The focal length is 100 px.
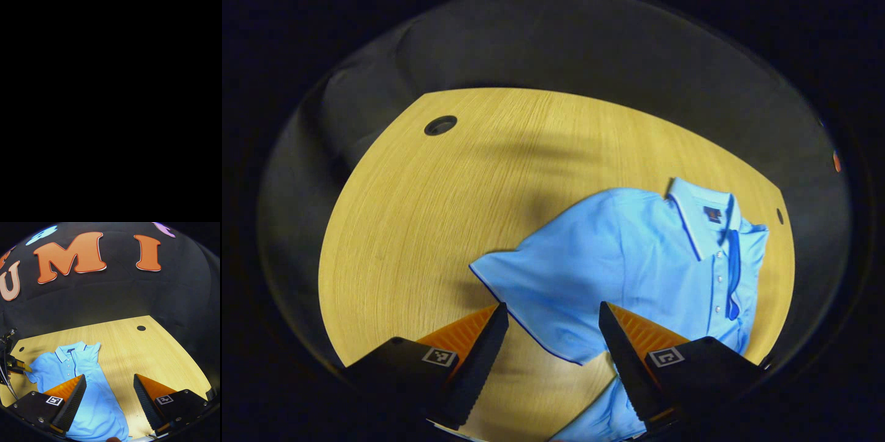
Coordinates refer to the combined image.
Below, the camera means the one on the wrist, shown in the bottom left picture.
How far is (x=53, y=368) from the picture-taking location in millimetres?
344

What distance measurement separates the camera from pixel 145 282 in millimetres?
441

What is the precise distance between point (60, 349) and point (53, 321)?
22.4 cm

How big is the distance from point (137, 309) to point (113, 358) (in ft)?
1.274

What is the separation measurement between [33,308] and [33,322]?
120mm

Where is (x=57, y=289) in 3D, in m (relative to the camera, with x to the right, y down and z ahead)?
(-0.261, -0.247, 0.398)

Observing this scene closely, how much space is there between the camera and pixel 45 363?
364 millimetres

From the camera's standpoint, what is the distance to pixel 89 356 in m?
0.377

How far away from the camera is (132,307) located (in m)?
0.564

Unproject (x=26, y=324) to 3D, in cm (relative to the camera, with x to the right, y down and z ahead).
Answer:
(-58.1, -6.3, 49.7)

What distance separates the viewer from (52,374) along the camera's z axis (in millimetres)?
316

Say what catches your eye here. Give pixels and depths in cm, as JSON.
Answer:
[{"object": "booth wall", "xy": [107, 295], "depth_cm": 48.2}]

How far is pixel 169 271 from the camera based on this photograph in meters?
0.374

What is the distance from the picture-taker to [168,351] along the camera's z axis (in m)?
0.360

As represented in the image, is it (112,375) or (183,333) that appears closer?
(112,375)

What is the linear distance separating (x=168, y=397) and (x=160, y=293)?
23.78 inches

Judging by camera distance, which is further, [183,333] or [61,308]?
[183,333]

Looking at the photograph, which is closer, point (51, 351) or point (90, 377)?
point (90, 377)
